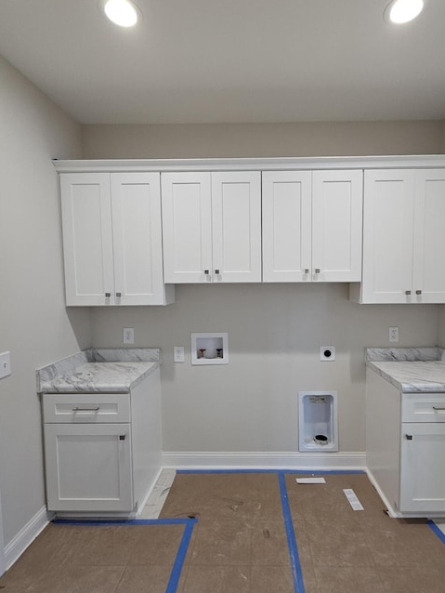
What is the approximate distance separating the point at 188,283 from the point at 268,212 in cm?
78

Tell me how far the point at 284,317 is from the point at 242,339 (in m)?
0.40

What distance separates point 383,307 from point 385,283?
359 mm

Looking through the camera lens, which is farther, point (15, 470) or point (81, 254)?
point (81, 254)

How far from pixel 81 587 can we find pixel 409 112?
12.0ft

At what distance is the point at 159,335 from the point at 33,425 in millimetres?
1018

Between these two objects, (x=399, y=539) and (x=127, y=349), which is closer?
(x=399, y=539)

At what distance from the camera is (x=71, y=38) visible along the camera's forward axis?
5.60 ft

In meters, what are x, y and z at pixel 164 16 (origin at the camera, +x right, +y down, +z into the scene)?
(-0.27, -1.33, 1.53)

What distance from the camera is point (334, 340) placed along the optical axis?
8.32 ft

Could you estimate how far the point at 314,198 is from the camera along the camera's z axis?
2207 mm

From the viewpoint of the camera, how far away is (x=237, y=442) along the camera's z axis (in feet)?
8.71

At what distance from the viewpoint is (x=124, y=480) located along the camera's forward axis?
6.86 feet

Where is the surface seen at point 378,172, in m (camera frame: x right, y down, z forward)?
(1.12, -0.88, 2.15)

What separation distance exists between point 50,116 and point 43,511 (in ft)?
8.70

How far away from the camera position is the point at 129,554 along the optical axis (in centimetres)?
185

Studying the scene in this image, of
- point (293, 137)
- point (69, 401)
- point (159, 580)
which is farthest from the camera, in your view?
point (293, 137)

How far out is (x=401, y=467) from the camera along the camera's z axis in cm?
191

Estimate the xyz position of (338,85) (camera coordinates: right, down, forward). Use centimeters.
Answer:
(76, -137, 199)

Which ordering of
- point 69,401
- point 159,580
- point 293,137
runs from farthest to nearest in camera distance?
1. point 293,137
2. point 69,401
3. point 159,580

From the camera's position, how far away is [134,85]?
210cm

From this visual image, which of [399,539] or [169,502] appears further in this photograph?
[169,502]

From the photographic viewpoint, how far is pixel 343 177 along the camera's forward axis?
7.14 feet
